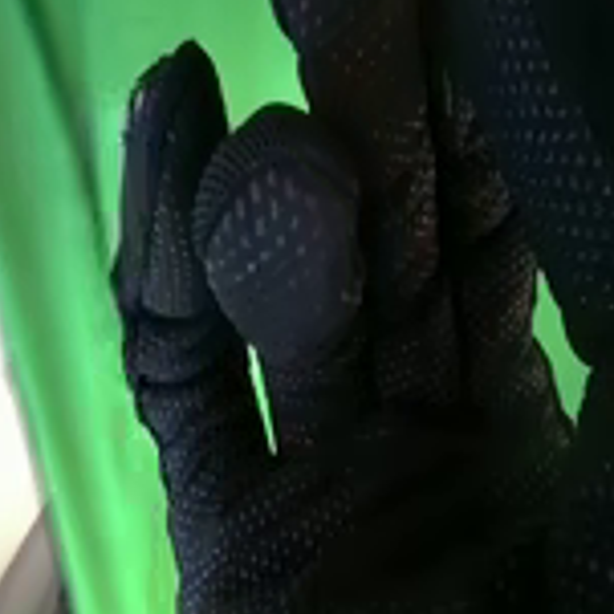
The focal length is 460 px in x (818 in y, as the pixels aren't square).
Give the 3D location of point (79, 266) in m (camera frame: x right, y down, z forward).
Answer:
(-0.441, -0.046, 0.949)

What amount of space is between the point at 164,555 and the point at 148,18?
0.649m

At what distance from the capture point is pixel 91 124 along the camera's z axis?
88.6 cm

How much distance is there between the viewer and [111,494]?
3.541 feet

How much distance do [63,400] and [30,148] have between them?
12.17 inches

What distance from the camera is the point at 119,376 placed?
993 millimetres

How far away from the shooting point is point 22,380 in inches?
40.77

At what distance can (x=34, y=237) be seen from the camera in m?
0.952

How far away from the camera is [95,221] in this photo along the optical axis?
3.026ft

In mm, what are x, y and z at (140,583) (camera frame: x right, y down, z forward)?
(-377, 356, 1115)

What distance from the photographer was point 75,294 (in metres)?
0.967

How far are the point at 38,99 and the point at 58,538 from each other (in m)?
0.591

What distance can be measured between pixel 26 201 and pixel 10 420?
3018 mm

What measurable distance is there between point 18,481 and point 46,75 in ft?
10.564

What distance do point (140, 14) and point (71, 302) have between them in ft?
1.193

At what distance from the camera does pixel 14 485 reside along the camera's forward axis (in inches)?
137.43

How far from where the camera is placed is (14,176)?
92.5cm

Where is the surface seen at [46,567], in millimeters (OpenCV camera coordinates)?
(-1943, 1099, 3732)
